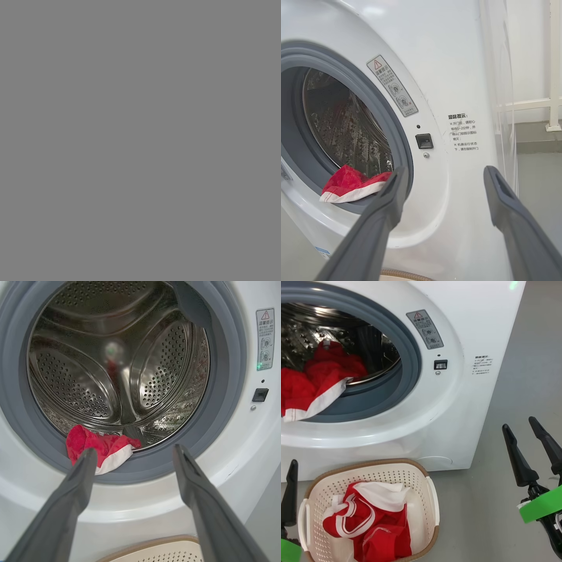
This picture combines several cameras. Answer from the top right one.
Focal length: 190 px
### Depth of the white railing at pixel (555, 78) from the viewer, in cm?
Looks like 76.7 cm.

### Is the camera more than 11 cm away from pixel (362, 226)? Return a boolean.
false

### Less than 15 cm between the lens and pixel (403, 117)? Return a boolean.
false

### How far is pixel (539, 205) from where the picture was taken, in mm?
Estimated at 629 mm.

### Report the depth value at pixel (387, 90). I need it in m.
The depth is 0.243 m.

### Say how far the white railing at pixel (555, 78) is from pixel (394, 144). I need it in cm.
I get 83.6 cm.

